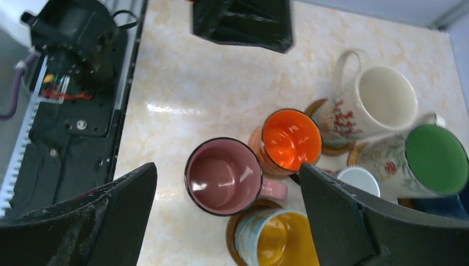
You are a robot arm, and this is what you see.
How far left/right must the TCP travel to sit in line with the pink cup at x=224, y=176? 1.2 cm left
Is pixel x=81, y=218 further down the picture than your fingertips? yes
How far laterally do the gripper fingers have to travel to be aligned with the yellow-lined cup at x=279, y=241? 6.6 cm right
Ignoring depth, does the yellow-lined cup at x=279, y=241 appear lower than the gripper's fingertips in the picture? yes
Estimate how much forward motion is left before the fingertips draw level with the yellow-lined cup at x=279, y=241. about 1.9 cm
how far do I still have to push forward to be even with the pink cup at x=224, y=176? about 11.4 cm
